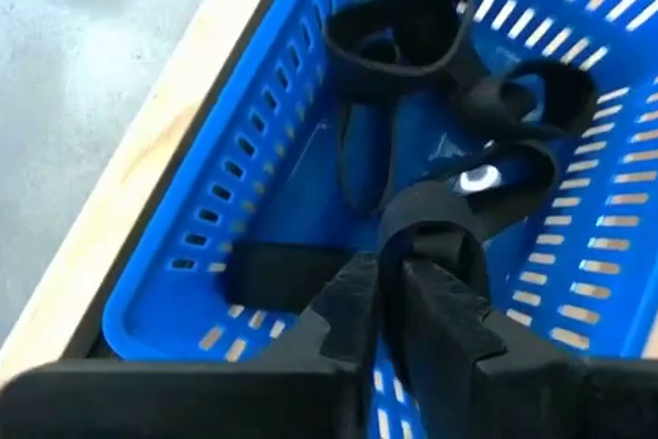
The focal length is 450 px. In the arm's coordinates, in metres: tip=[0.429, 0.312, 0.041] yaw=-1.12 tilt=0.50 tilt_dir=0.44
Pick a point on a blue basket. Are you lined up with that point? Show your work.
Blue basket: at (636, 11)
Where the gripper would land: (380, 271)
Offset right in the image ≈ 0.074 m
Offset up in the image ≈ 0.075 m
Image right, in the arm's axes = (cos(yaw), sin(yaw)) = (cos(-1.12), sin(-1.12)) = (0.436, -0.900)
Image up, in the arm's axes = (-sin(yaw), cos(yaw)) = (0.900, 0.436)
Move = offset right × image right + offset up × image up = 0.074 × (0.436, -0.900) + 0.075 × (0.900, 0.436) = (0.100, -0.034) m
New position = tip + move = (0.429, 0.312) + (0.100, -0.034) = (0.529, 0.278) m
Distance to move = √(0.100² + (-0.034)²) = 0.106 m
Lined up (within 0.02 m)? 0.106 ≥ 0.02, so no
